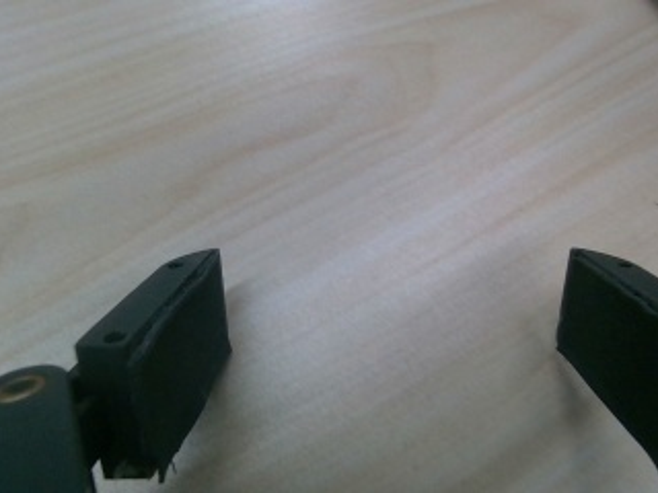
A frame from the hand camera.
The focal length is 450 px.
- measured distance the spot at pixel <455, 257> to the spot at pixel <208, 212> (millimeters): 65
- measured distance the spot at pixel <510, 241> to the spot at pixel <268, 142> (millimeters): 72
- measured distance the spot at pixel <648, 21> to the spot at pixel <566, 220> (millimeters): 91
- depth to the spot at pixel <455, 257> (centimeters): 11
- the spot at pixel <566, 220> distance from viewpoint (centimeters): 12
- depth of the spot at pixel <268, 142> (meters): 0.13
